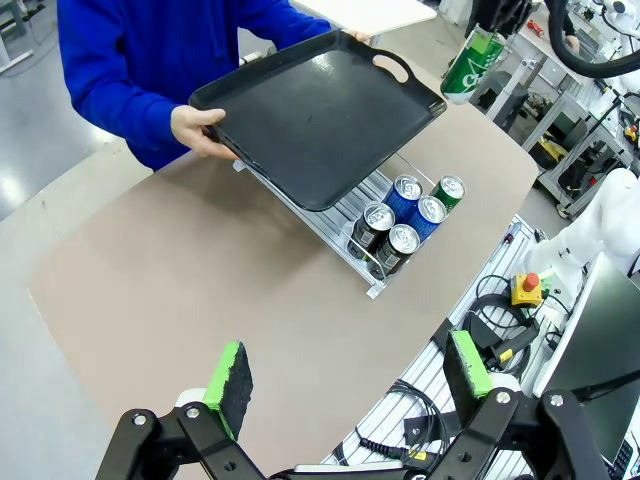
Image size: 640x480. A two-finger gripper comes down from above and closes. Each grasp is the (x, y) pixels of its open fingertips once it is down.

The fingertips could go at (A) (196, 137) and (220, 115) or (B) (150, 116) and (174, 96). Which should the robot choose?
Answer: A

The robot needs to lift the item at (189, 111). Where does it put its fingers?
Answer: [[189, 140], [231, 114]]

